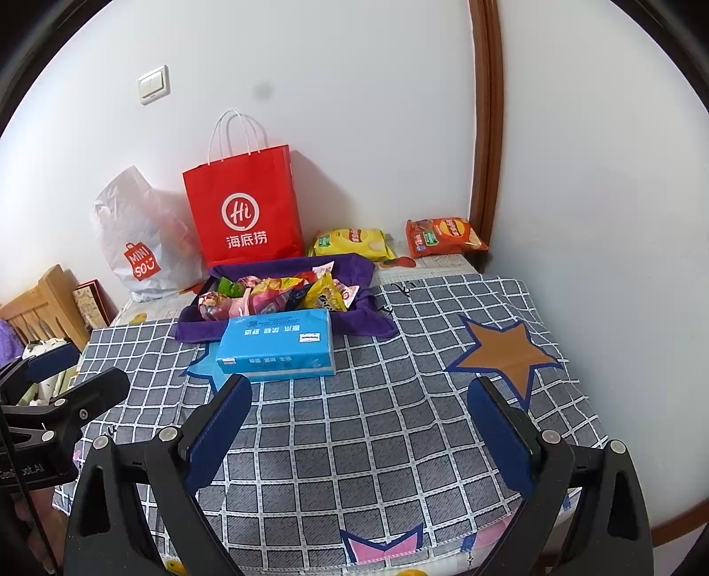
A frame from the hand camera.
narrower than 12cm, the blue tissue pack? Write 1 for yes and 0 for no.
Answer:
1
